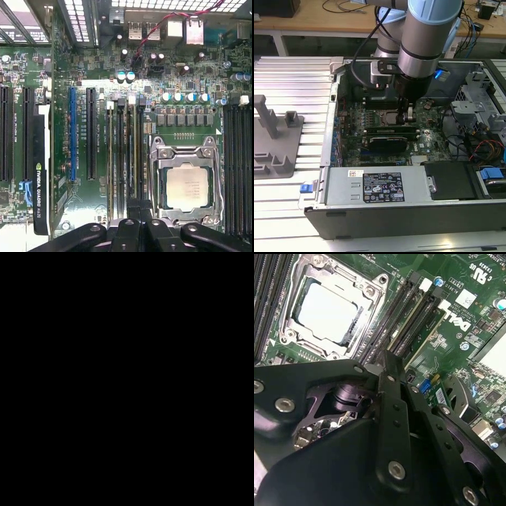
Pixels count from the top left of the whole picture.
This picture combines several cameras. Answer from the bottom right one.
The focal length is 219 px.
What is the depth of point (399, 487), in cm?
6.0
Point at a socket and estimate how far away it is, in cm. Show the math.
Location: (331, 310)
Edge pixels: (316, 354), (346, 266)
Size in pixels = √((346 − 316)² + (354 − 266)²) = 93 px
True size ≈ 8.4 cm
Depth = focal length × true size / size in pixels = 219 × 8.4 / 93 = 19.8 cm
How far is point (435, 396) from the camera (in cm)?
19.2
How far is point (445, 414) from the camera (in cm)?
12.0
